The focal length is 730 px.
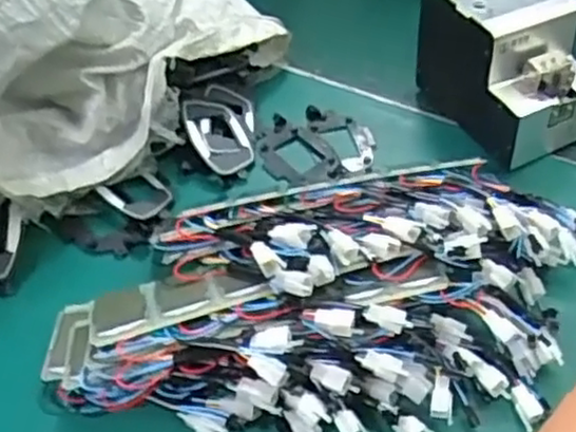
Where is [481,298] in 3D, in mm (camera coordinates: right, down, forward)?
(169, 72, 614)

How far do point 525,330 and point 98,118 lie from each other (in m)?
0.46

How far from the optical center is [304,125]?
84.7 cm

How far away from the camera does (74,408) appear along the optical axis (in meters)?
0.62

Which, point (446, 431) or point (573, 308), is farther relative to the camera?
point (573, 308)

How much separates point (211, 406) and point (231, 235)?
0.487 feet

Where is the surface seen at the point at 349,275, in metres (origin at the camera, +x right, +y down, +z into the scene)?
(0.054, 0.051, 0.618)

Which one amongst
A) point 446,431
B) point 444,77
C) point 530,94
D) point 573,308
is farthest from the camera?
point 444,77

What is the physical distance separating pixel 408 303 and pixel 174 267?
210 millimetres

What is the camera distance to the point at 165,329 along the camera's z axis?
601 mm

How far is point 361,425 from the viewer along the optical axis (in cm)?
56.9

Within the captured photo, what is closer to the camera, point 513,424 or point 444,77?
point 513,424

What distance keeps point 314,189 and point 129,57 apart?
229 millimetres

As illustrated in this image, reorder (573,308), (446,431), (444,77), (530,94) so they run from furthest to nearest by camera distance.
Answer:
(444,77), (530,94), (573,308), (446,431)

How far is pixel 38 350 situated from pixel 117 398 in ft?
0.33

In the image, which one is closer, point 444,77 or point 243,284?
point 243,284

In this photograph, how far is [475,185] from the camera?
0.67m

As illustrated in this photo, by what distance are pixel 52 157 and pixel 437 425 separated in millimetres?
454

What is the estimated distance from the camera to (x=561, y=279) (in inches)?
26.11

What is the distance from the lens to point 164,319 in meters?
0.61

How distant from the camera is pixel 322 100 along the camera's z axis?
2.847 ft

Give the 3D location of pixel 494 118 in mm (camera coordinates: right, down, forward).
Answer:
(228, -108, 779)

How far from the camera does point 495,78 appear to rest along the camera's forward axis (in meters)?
0.75
